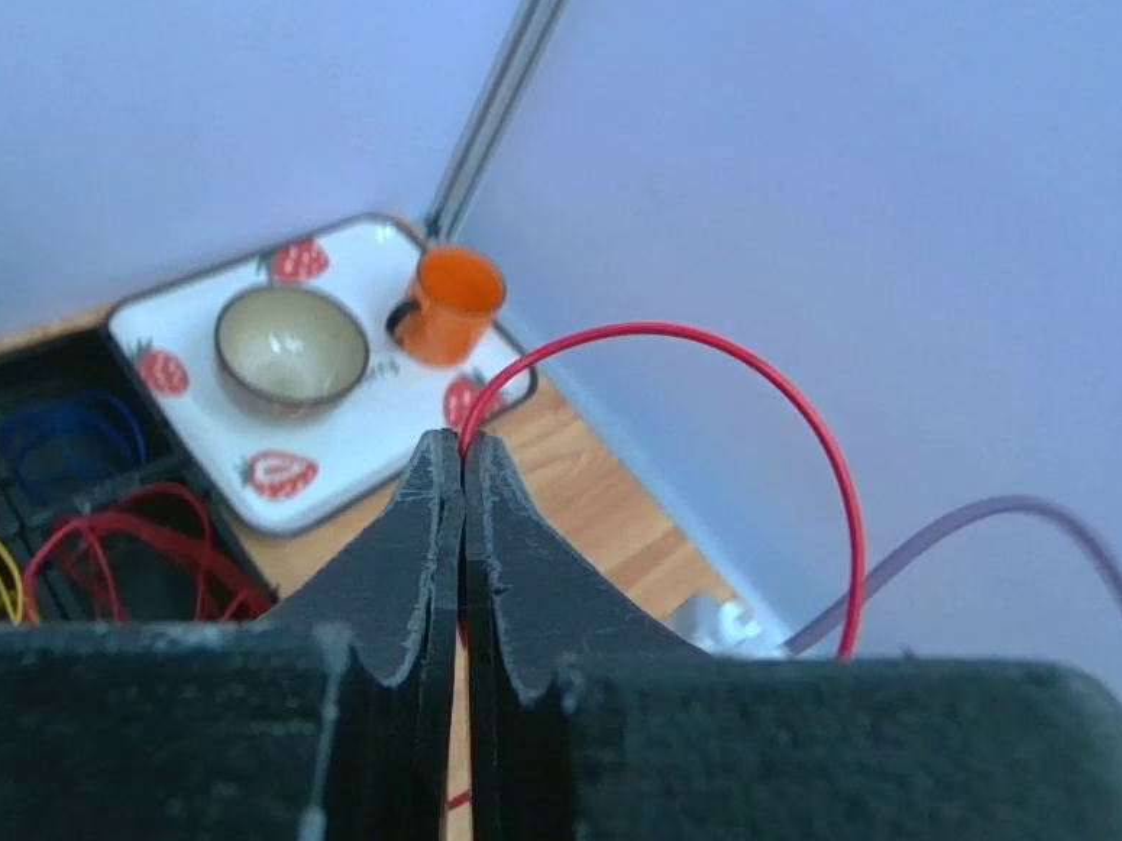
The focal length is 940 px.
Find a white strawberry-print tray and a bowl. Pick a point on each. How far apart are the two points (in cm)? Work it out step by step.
White strawberry-print tray: at (291, 466), depth ≈ 78.1 cm
Bowl: at (291, 336), depth ≈ 82.7 cm
Gap across the image ≈ 10.9 cm
Depth gap = 82.7 − 78.1 = 4.6 cm
Straight-line distance = √(gap across the image² + depth gap²) = √(10.9² + 4.6²) = 11.8 cm
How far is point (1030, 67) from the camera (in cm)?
60.8
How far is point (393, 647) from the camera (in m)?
0.07
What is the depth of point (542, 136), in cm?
94.4
